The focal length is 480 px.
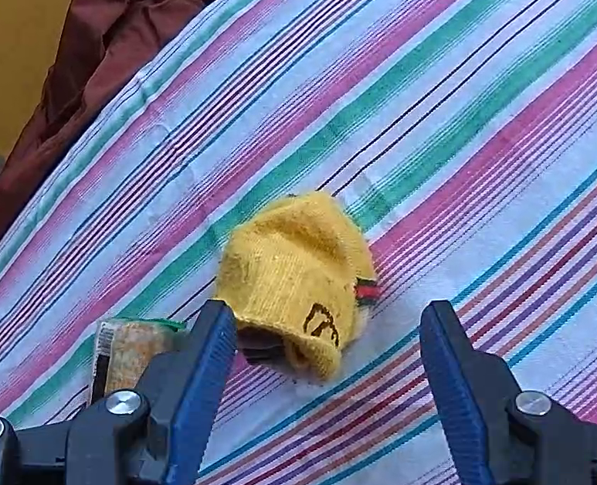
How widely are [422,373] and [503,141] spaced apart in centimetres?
9.3

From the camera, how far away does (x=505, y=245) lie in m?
0.159

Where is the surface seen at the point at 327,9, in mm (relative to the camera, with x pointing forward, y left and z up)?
(240, -15, 129)

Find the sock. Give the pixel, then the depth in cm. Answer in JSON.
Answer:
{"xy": [295, 279], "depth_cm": 14.1}

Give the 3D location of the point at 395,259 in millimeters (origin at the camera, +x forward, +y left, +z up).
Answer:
(180, -37, -7)

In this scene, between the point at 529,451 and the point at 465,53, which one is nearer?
the point at 529,451

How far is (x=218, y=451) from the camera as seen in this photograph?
0.194m

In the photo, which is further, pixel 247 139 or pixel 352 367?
pixel 247 139

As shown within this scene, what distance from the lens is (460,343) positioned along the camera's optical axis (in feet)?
0.320

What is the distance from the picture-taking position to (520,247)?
0.156m

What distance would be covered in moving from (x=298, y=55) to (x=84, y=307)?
0.196 meters

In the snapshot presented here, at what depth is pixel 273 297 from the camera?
0.447 ft

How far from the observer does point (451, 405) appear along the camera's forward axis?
0.091 meters

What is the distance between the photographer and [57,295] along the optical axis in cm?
29.1

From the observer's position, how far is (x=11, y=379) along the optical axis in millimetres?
295

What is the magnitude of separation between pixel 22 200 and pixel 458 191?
35.7 centimetres

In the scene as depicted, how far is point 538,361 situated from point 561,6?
0.152m

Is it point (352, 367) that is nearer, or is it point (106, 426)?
point (106, 426)
